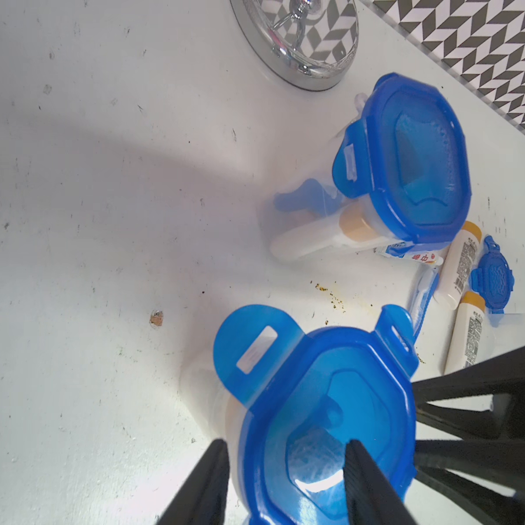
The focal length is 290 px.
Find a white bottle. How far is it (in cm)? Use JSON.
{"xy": [464, 248], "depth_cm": 39.2}
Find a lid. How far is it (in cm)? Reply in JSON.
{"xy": [321, 387], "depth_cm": 12.0}
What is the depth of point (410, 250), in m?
0.17
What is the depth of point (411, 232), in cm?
15.4
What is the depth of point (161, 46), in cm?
24.3
